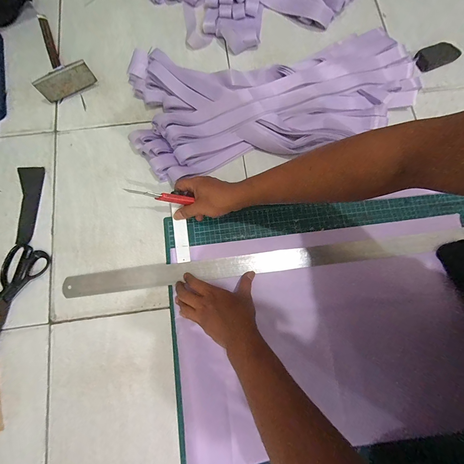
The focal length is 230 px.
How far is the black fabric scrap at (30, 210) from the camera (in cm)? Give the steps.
Edges: (30, 167), (28, 244)
Actual size ≈ 15.5 cm
Apparent size = √((30 − 28)² + (244 − 167)²) = 77 px
Depth = focal length × actual size / apparent size = 230 × 15.5 / 77 = 46.3 cm
